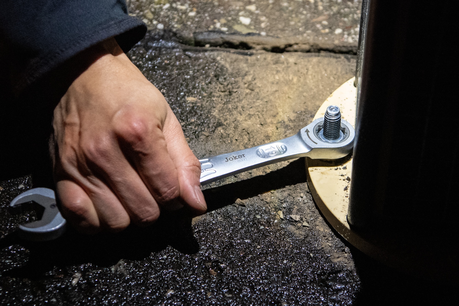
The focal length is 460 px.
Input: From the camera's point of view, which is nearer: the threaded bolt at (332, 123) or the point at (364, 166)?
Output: The point at (364, 166)
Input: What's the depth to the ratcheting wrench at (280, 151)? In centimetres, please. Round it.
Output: 32 cm
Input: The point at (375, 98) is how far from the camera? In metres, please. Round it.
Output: 0.23 m
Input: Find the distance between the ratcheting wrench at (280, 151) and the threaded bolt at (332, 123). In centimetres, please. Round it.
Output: 4 cm
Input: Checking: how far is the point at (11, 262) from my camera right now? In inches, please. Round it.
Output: 12 in
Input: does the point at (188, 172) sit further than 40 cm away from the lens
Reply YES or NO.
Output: NO
